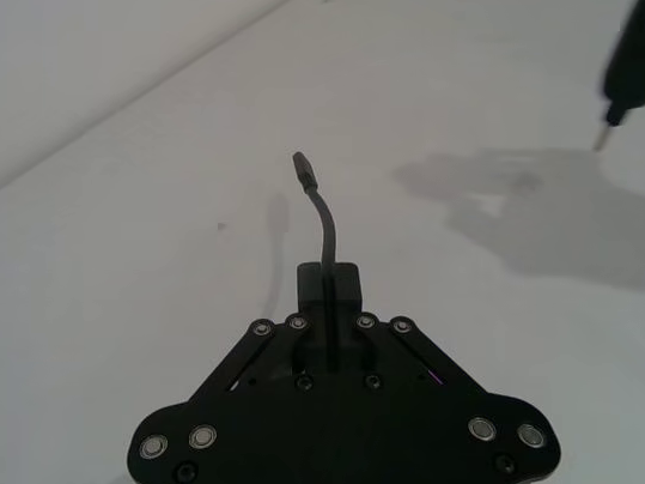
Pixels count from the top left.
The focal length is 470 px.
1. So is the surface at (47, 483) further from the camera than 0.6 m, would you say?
nope
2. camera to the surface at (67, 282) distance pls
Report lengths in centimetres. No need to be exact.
about 33 cm
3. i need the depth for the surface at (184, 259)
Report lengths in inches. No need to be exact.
about 13 in
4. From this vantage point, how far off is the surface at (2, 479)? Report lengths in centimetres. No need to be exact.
about 26 cm
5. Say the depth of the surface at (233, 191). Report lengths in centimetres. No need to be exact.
about 36 cm
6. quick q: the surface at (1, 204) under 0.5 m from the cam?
yep
